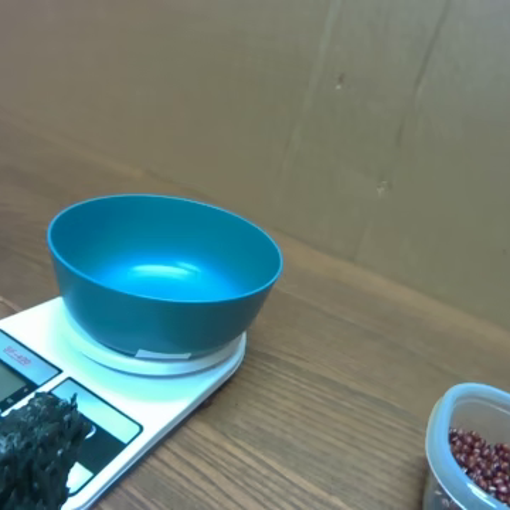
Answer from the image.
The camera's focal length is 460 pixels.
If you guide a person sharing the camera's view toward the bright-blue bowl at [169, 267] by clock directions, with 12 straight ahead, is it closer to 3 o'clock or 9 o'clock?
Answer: 9 o'clock
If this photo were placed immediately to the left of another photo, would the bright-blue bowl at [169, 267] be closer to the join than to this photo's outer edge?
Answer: No
